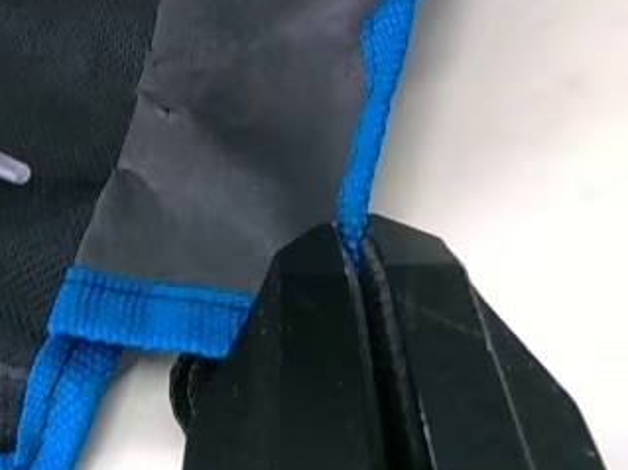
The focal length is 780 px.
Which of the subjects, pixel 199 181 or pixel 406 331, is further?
pixel 199 181

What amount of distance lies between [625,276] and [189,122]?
0.231 feet

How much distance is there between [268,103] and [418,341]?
0.062m

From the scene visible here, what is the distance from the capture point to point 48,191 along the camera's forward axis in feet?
0.425

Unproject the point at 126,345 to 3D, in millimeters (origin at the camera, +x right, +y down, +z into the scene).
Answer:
(-27, 16, 113)

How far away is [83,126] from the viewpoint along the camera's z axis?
0.132 meters

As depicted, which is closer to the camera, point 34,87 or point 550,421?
point 550,421

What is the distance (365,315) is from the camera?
0.237 ft

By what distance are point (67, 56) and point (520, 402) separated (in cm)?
10.7

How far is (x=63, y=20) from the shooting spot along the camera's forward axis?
0.465 feet

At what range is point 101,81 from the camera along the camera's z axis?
0.442 ft

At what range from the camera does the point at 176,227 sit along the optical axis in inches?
4.56

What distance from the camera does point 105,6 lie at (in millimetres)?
140

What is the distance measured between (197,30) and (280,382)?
0.269 ft

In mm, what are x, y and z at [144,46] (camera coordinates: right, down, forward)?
(-30, -33, 134)

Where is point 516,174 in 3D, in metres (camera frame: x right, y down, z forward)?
(0.032, -0.010, 0.123)

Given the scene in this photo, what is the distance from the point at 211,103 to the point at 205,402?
0.213ft

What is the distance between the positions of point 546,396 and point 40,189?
9.4cm

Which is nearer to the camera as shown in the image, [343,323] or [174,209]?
[343,323]

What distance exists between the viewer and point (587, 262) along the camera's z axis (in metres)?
0.118

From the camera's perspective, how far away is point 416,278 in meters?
0.076
